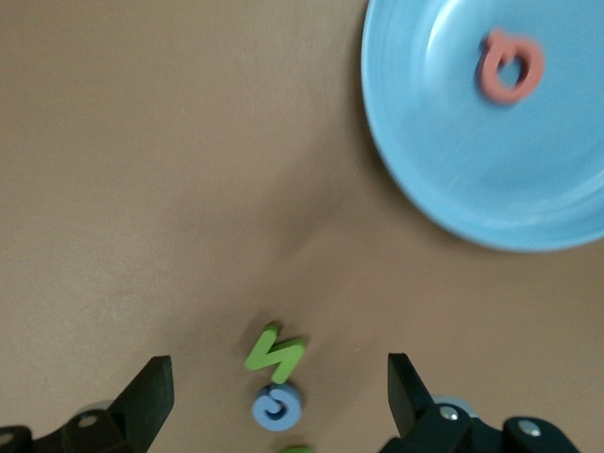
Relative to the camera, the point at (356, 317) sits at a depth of 9.4in.
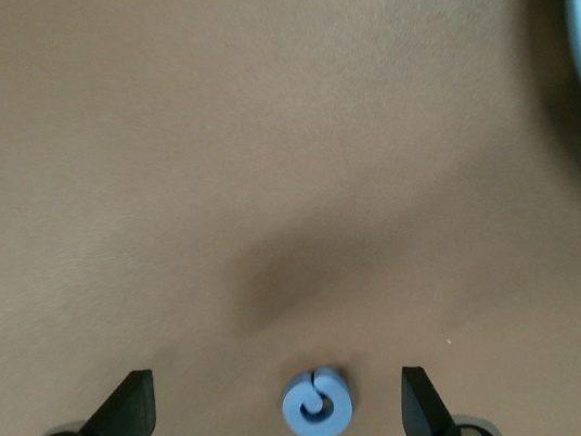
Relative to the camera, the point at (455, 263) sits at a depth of 7.3in.
